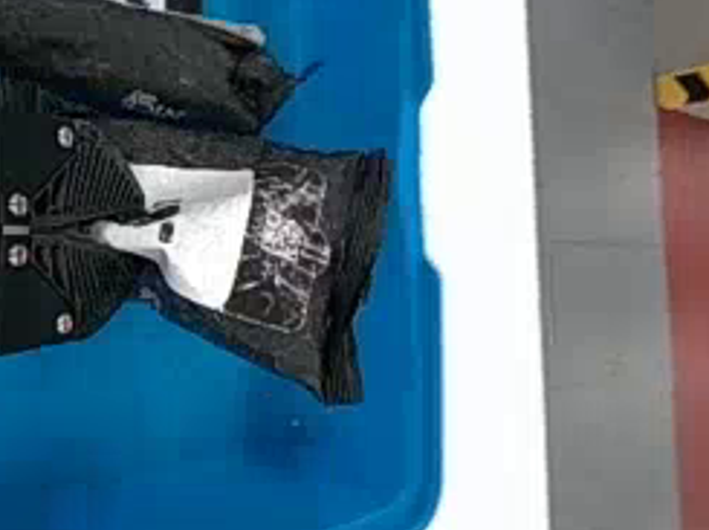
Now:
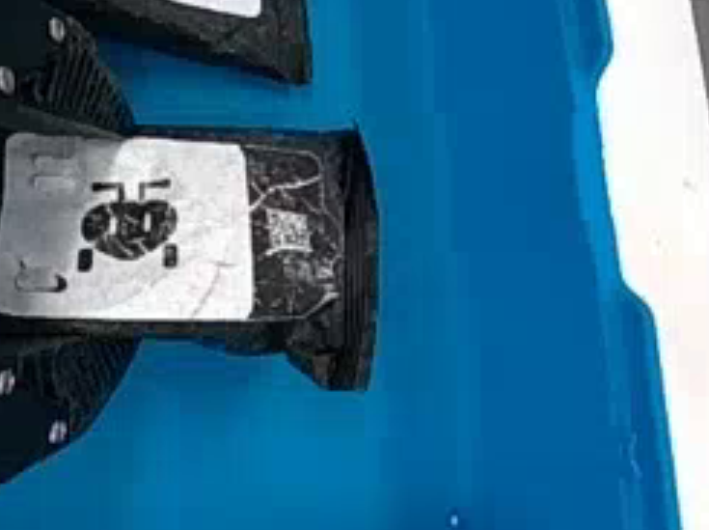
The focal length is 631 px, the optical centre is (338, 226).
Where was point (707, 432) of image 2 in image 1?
[497, 365]
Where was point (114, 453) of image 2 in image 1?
[33, 365]
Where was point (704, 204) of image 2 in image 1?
[516, 190]
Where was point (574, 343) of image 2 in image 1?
[386, 295]
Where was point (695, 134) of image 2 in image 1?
[516, 133]
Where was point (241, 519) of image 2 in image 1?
[131, 417]
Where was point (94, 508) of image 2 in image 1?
[16, 406]
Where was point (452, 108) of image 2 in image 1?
[316, 107]
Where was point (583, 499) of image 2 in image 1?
[382, 404]
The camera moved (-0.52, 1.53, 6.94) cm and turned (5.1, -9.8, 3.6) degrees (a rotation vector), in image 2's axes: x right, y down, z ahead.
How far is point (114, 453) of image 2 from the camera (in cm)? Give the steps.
In image 1: (33, 365)
Lens distortion: small
Without the rotation = (33, 365) rotated by (-5.1, 9.8, -3.6) degrees = (162, 429)
Parallax in x = 162 - 114 = 48 px
Pixels from centre = 162 - 338 = -176 px
Depth = (focal length * move right - pixels from centre * move ahead) / parallax = (631 * (-0.52) - (-176) * 6.94) / 48 = (-328.12 - (-1221.44)) / 48 = 893.32 / 48 = 18.6 cm
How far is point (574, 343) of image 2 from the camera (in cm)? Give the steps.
In image 1: (386, 295)
Lens distortion: small
Without the rotation = (386, 295) rotated by (-5.1, 9.8, -3.6) degrees = (505, 349)
Parallax in x = 505 - 574 = -69 px
Pixels from centre = 505 - 338 = 167 px
Depth = (focal length * move right - pixels from centre * move ahead) / parallax = (631 * (-0.52) - 167 * 6.94) / (-69) = (-328.12 - 1158.98) / (-69) = -1487.1 / (-69) = 21.6 cm
